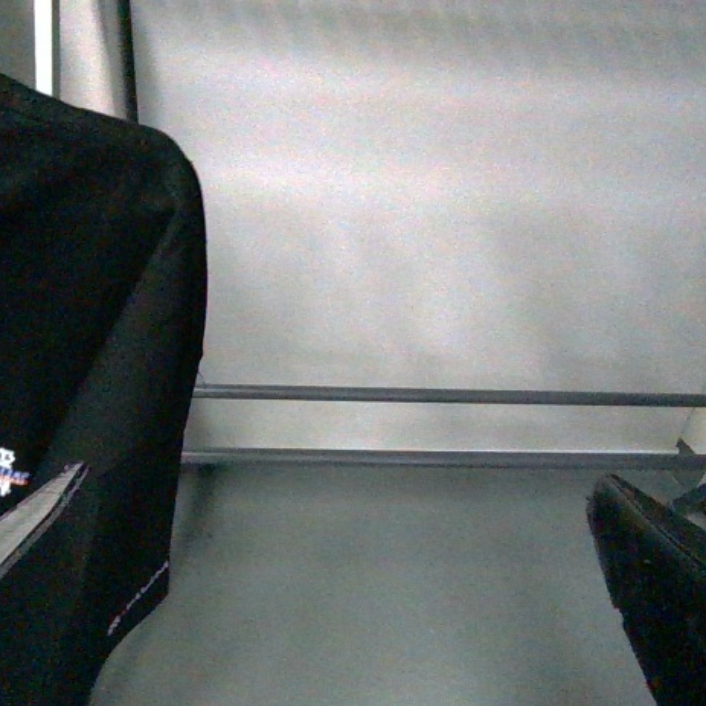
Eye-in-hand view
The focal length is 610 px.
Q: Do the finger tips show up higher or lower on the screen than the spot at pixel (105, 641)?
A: higher
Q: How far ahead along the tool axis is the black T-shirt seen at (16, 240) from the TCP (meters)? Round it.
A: 0.20
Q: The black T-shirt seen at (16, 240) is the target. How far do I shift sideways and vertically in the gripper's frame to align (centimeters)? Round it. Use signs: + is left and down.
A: (13, 2)
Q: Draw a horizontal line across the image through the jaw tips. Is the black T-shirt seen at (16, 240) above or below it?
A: above
